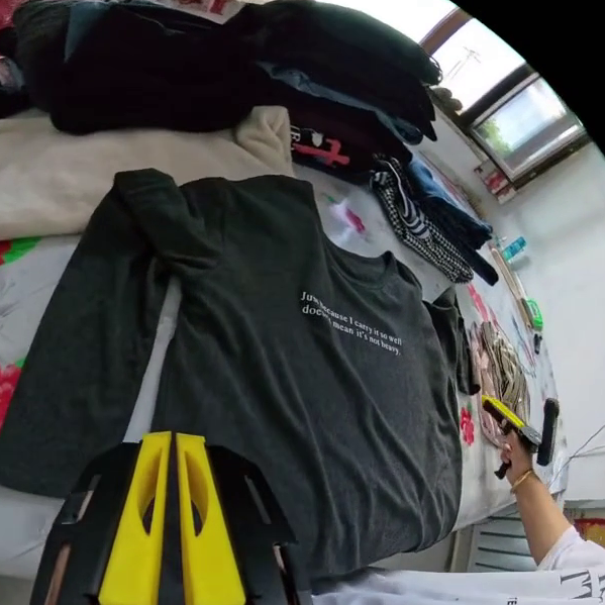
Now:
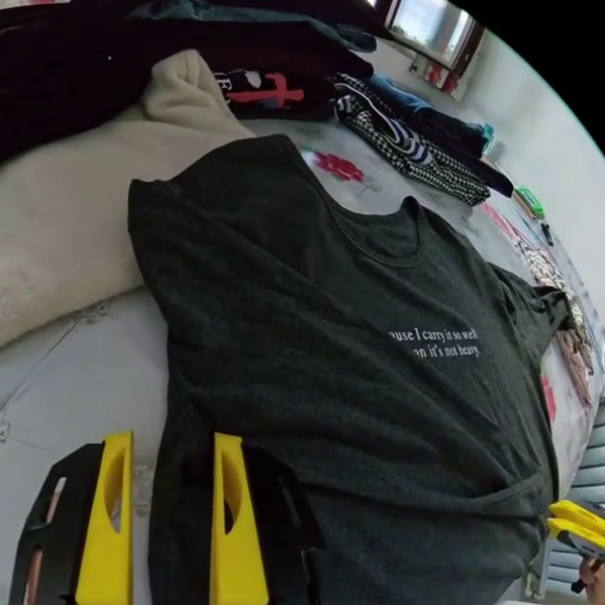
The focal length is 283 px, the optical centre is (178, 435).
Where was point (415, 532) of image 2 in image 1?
[324, 426]
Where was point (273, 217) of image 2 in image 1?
[283, 228]
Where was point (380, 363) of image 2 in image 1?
[321, 324]
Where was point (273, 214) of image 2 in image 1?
[284, 226]
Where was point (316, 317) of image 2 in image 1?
[289, 286]
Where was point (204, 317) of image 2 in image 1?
[228, 260]
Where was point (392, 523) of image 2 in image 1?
[308, 410]
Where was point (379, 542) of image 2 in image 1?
[297, 417]
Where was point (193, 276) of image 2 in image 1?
[229, 239]
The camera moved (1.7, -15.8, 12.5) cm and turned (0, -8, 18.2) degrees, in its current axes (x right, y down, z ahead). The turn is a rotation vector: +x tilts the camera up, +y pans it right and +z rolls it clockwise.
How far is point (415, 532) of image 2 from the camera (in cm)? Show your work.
Match in image 1: (324, 426)
Lens distortion: too large to triangulate
Depth: about 18.1 cm
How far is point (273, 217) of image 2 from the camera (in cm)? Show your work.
Match in image 1: (283, 228)
Lens distortion: too large to triangulate
Depth: about 18.9 cm
